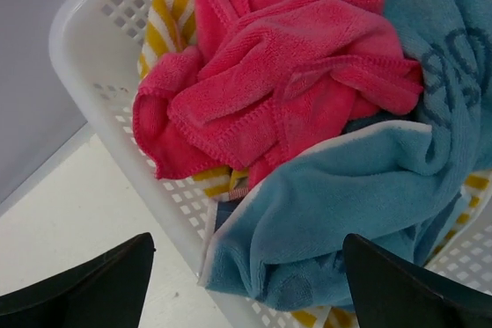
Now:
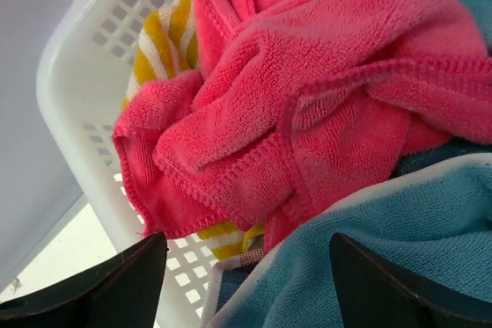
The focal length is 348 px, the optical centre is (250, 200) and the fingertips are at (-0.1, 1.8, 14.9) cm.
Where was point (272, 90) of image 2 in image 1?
[270, 69]
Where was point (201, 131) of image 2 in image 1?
[211, 94]
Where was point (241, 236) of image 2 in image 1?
[228, 178]
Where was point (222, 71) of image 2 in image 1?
[231, 51]
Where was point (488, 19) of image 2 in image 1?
[404, 33]
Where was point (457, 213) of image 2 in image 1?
[380, 158]
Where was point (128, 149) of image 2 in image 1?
[143, 106]
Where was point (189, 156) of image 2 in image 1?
[200, 113]
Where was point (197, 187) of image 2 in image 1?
[201, 138]
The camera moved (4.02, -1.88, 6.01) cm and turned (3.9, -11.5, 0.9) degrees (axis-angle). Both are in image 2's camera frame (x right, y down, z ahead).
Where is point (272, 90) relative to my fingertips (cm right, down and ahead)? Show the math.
In image 1: (270, 69)
Lens distortion: small
Without the rotation = (270, 69) rotated by (-3.9, 11.5, -0.9) degrees = (339, 91)
Shift in x = 339 - 272 = 67 px
Pixels from centre = 339 - 250 = 89 px
Depth = (focal length * move right - pixels from centre * move ahead) / shift = (348 * 4.02 - 89 * 6.01) / 67 = (1398.96 - 534.89) / 67 = 864.07 / 67 = 12.9 cm
Right of the camera = (x - centre x) * depth / focal length = (272 - 250) * 12.9 / 348 = 0.8 cm
Down from the camera = (y - centre y) * depth / focal length = (90 - 200) * 12.9 / 348 = -4.1 cm
Offset = (right, down, depth) - fingertips = (0.8, -4.1, 12.9) - (-0.1, 1.8, 14.9) = (0.9, -5.9, -2.0) cm
If I closed now, would that point be between the fingertips? no
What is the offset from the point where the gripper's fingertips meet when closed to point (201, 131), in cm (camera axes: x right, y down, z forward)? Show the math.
In image 1: (211, 94)
Lens distortion: small
Without the rotation = (211, 94) rotated by (-3.9, 11.5, -0.9) degrees = (280, 120)
Shift in x = 280 - 201 = 79 px
Pixels from centre = 280 - 250 = 30 px
Depth = (focal length * move right - pixels from centre * move ahead) / shift = (348 * 4.02 - 30 * 6.01) / 79 = (1398.96 - 180.3) / 79 = 1218.66 / 79 = 15.4 cm
Right of the camera = (x - centre x) * depth / focal length = (201 - 250) * 15.4 / 348 = -2.2 cm
Down from the camera = (y - centre y) * depth / focal length = (131 - 200) * 15.4 / 348 = -3.1 cm
Offset = (right, down, depth) - fingertips = (-2.2, -3.1, 15.4) - (-0.1, 1.8, 14.9) = (-2.1, -4.9, 0.5) cm
If I closed now, would that point be between the fingertips? no
